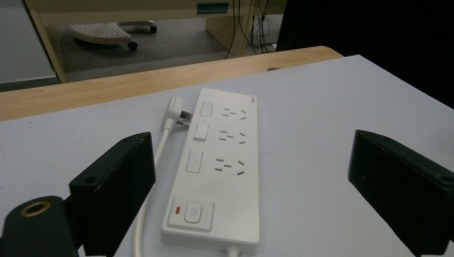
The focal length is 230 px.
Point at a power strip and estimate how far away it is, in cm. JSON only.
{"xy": [210, 222], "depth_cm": 20.2}
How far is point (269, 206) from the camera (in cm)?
24.9
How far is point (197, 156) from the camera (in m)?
0.25
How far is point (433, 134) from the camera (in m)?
0.38
